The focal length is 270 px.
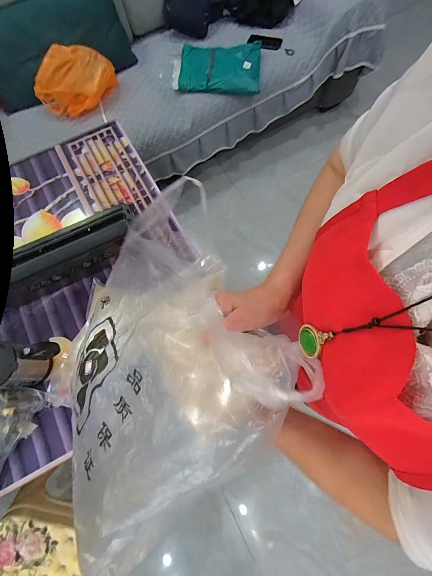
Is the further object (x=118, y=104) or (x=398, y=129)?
(x=118, y=104)

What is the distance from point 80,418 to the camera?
0.344 m

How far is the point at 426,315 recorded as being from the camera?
0.180 metres

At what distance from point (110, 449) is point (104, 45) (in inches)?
55.52

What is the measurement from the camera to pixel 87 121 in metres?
1.080

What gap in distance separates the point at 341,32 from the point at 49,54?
1.229 m

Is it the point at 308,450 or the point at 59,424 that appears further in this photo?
the point at 59,424

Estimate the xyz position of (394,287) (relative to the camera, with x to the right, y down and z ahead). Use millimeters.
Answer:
(135, -1, 205)

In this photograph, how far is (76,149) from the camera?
75.2cm

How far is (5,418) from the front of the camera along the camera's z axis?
0.527 m

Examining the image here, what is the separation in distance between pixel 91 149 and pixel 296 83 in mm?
1103

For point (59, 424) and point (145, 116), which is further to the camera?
point (145, 116)

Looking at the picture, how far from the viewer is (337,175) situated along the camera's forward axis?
351mm

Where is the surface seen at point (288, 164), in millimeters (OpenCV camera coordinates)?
(431, -738, 1606)

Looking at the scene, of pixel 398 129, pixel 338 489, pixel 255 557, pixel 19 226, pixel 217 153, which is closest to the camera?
pixel 398 129

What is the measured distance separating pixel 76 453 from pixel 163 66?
4.543 ft

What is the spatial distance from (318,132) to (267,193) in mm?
528

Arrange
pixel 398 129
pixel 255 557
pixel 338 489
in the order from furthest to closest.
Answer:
pixel 255 557
pixel 338 489
pixel 398 129

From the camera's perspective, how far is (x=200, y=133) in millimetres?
1225

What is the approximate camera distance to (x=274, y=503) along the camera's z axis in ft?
3.512

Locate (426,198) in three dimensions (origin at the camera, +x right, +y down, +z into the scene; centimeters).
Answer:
(13.5, -5.8, 17.3)

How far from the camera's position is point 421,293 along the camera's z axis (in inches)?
6.96

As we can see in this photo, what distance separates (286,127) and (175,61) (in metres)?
0.719
